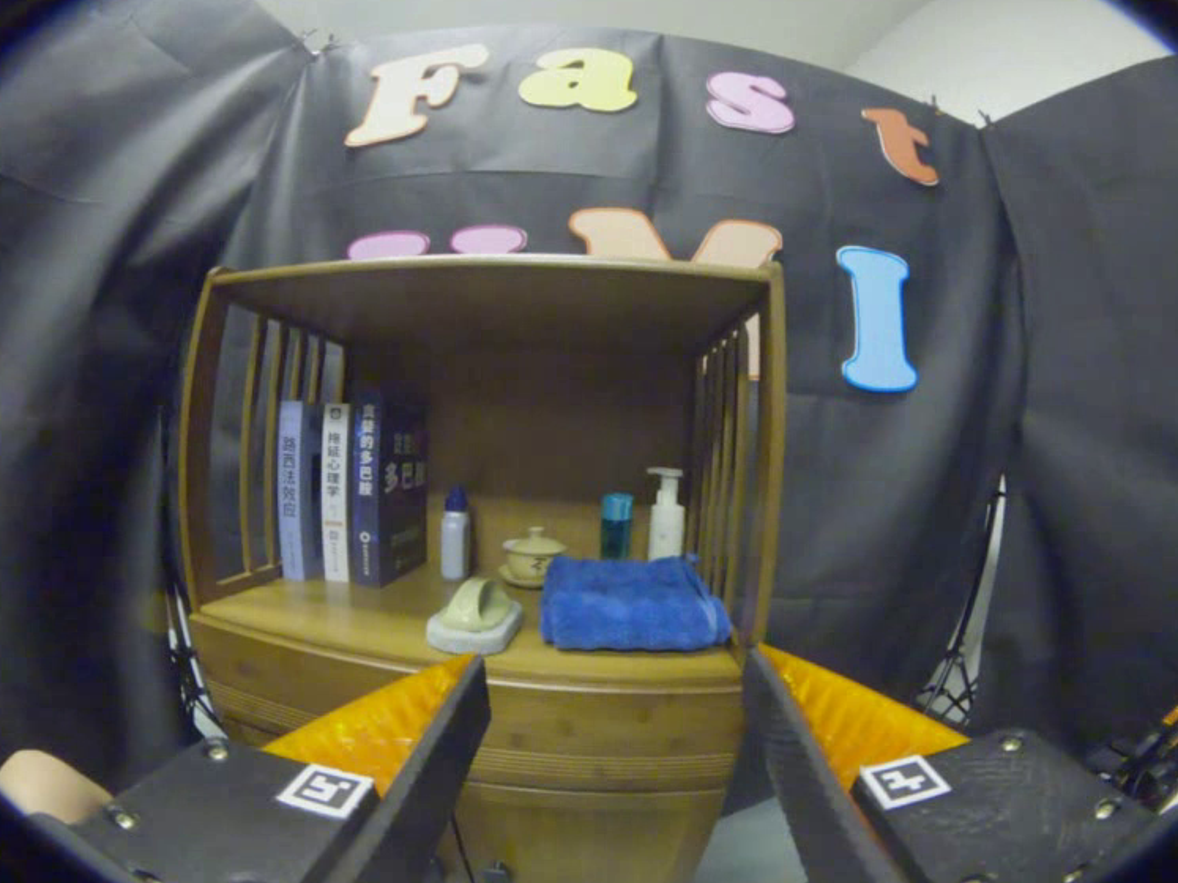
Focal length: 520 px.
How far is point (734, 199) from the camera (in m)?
0.827
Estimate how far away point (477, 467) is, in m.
0.776
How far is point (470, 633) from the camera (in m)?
0.436
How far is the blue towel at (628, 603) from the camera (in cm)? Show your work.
Actual span ≈ 17.3 cm
Edge pixels: (543, 603), (721, 603)
Span in pixels = 721 − 543 = 178 px
Distance = focal length × actual span ÷ span in pixels = 520 × 17.3 ÷ 178 = 50.5 cm
